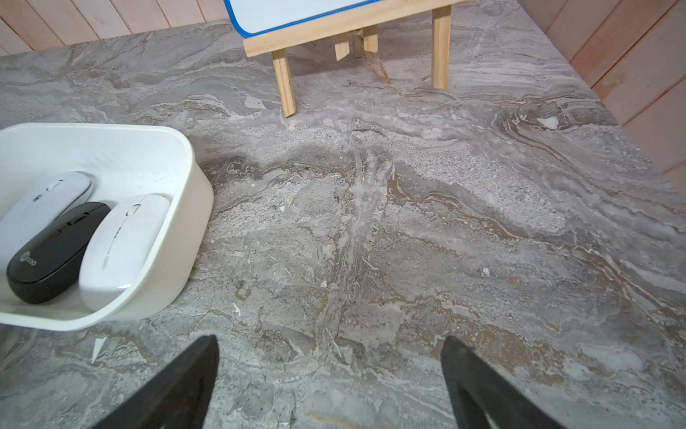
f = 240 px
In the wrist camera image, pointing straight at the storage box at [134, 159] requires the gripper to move up.
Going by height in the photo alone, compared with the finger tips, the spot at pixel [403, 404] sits lower.
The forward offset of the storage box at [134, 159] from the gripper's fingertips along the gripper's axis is 20 centimeters.
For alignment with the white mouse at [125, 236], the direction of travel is left.
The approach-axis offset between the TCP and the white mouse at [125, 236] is 12 centimeters.
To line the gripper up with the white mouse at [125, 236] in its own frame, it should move 19 centimeters left and 3 centimeters down.
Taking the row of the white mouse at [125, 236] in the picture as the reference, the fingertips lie below it.
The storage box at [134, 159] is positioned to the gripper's left.
